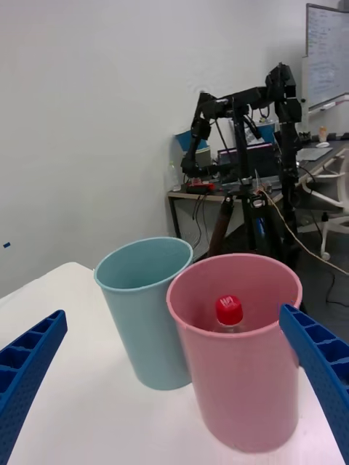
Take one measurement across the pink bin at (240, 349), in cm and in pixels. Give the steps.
Real span ~ 26.8 cm
Edges: (229, 447), (236, 254)
Span in the image = sqrt((236 - 229)**2 + (447 - 254)**2) = 193 px
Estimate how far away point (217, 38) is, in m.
2.081
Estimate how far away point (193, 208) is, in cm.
222.1
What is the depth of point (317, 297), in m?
1.777
